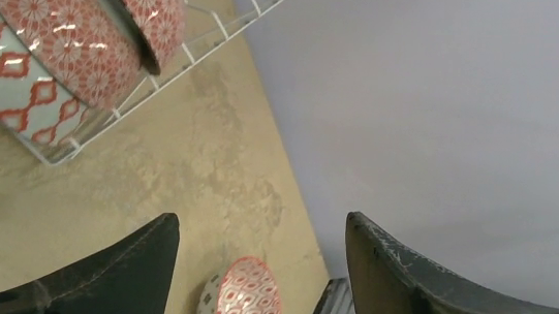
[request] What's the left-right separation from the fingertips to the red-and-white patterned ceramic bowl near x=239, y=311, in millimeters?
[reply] Just about 43mm left.
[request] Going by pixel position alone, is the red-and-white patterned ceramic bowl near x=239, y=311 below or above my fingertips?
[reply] The red-and-white patterned ceramic bowl near x=239, y=311 appears below the fingertips in the image.
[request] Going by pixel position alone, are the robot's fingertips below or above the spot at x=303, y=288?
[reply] The robot's fingertips appear above the spot at x=303, y=288 in the camera image.
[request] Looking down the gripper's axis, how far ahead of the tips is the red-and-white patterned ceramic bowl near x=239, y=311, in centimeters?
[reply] 9.8cm from the fingertips.
